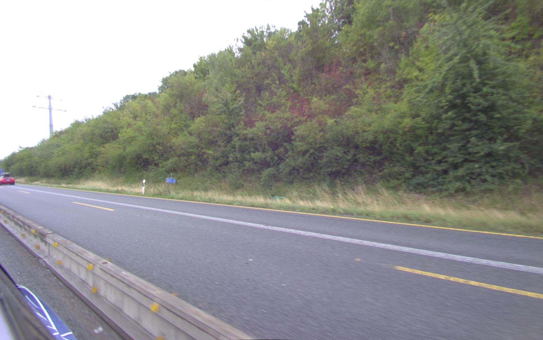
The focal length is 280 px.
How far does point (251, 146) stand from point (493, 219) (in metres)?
12.7

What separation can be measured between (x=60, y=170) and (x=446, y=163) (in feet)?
162

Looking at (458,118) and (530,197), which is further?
(458,118)

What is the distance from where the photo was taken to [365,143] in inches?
490

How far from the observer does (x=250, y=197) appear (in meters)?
14.9

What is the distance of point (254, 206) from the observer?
12.2 meters

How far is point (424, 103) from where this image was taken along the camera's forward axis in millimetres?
10805

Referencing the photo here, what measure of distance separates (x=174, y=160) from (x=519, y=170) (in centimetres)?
2064

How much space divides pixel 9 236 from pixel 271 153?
37.3ft

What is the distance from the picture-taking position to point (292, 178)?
15011mm

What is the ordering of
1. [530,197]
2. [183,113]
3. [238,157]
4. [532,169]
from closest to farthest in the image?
[530,197]
[532,169]
[238,157]
[183,113]

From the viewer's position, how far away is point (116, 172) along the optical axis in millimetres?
30527

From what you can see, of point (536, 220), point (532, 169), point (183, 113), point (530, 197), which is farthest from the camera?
point (183, 113)

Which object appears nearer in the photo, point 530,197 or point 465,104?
point 530,197

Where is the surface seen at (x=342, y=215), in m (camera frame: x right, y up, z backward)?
(2.50, -1.50, -9.37)

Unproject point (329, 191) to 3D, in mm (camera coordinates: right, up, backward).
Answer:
(2769, -999, -12683)

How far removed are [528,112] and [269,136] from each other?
41.6ft

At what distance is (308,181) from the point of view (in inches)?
563

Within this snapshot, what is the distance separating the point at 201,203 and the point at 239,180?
3.28 m

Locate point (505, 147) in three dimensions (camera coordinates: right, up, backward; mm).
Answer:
(7331, 644, -8688)

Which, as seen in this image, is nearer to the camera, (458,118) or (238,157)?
(458,118)

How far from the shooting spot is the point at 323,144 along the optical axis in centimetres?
1362

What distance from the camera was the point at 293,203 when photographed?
1243 centimetres
